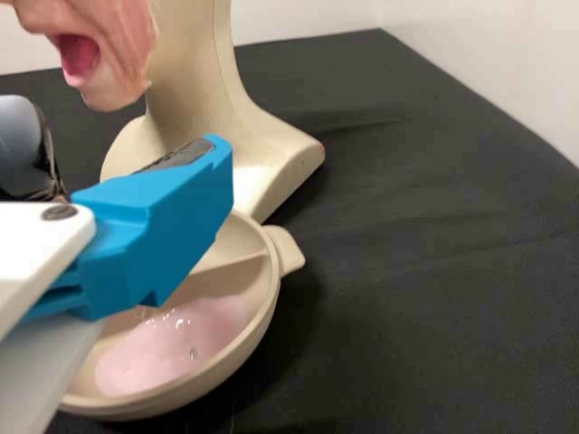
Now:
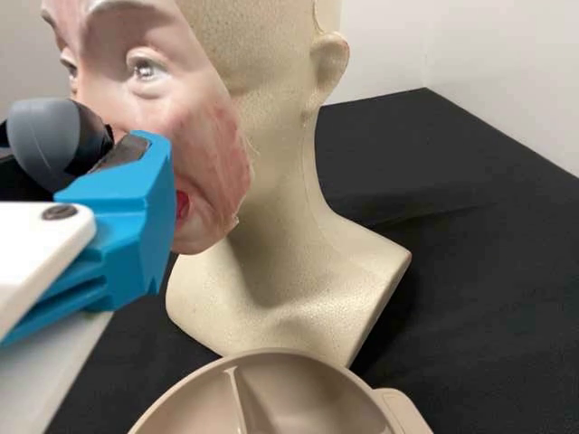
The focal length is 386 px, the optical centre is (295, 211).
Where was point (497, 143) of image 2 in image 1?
[429, 74]
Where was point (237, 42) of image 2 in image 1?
out of view
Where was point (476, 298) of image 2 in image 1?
[372, 185]
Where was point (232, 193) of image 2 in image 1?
[138, 45]
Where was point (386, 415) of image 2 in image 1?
[264, 238]
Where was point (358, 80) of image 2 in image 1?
[317, 16]
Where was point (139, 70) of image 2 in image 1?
out of view
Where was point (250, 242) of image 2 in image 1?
[169, 115]
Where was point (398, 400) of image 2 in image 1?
[277, 232]
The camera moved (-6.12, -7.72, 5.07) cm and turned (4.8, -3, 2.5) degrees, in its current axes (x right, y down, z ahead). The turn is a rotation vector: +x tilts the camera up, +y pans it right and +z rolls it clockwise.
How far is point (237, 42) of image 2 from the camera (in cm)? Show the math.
Same point in image 1: out of view, so can't triangulate
Depth ≈ 20.5 cm
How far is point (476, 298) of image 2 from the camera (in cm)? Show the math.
Same point in image 1: (372, 185)
Lens distortion: small
With the camera's turn undone = (372, 185) rotated by (-4.8, 3, -2.5) degrees = (393, 213)
Disparity in y = 213 − 298 = -85 px
Pixels from centre = 213 − 211 = 2 px
Depth = (focal length × move down − pixels from centre × move ahead) ÷ disparity = (386 × (-7.72) − 2 × 5.07) ÷ (-85) = (-2979.92 − 10.14) ÷ (-85) = -2990.06 ÷ (-85) = 35.2 cm
